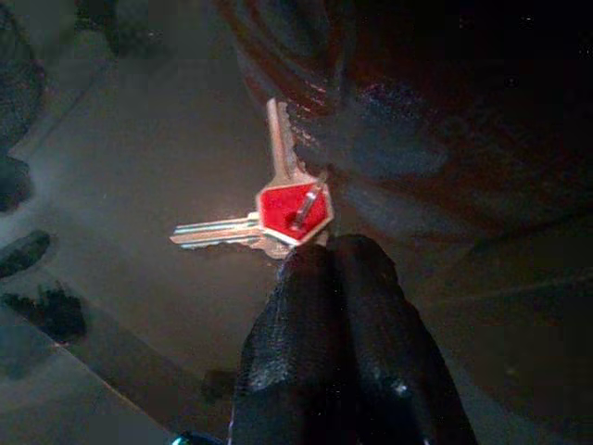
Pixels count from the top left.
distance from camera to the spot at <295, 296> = 2.6 inches
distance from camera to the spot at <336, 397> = 2.2 inches
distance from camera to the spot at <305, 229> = 4.3 inches
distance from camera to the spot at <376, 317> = 2.5 inches
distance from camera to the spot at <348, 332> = 2.5 inches
